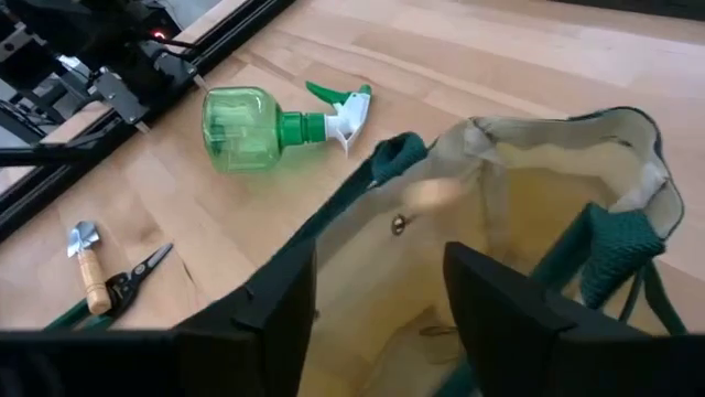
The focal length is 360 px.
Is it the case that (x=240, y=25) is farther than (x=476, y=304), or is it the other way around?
(x=240, y=25)

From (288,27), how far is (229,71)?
11.4 centimetres

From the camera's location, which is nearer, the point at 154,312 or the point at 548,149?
the point at 548,149

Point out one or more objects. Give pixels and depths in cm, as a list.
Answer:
- blurred wooden handle [434, 193]: 16.3 cm

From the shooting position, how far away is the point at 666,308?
0.214m

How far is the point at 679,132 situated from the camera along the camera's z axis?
0.886 ft

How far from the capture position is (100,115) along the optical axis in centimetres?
57.7

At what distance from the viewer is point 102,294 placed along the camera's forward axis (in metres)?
0.335

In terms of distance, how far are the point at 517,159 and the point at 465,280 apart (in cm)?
10.1

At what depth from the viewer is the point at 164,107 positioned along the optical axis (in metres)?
0.521

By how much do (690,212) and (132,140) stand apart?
0.611m

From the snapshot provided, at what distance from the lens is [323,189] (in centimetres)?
35.1

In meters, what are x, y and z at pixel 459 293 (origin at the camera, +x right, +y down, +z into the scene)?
(0.029, 0.025, 0.094)

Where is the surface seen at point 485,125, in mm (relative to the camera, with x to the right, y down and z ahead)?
(60, -32, 161)

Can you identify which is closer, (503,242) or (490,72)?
(503,242)

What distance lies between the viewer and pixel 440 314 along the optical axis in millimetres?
233

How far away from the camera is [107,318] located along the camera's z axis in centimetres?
33.6

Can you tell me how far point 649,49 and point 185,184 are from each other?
0.489 metres
